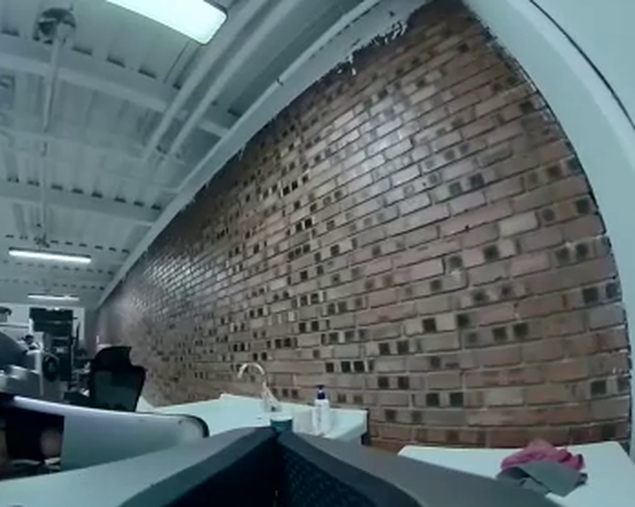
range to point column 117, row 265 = 378.0 centimetres
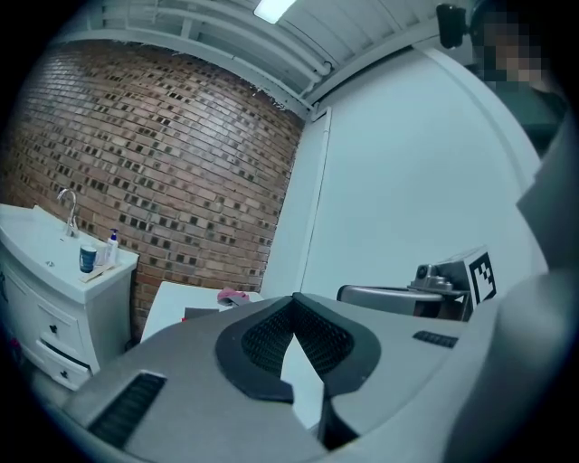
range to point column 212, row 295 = 64.0 centimetres
